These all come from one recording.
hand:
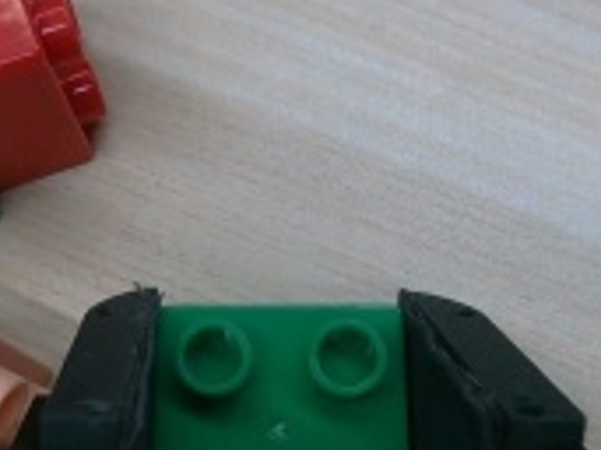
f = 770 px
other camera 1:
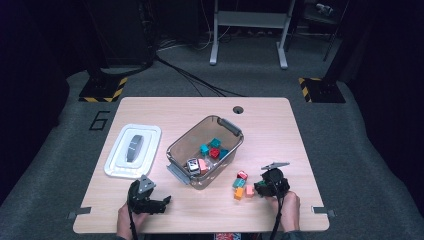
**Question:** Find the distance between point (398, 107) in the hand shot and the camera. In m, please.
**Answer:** 0.131 meters

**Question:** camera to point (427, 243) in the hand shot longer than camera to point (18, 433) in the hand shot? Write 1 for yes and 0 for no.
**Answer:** 1

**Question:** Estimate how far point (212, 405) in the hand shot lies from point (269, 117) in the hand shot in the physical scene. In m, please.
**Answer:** 0.059 meters

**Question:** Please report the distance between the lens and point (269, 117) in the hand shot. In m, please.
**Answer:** 0.130 meters

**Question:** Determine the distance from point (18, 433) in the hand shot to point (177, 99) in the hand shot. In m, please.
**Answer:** 0.070 meters

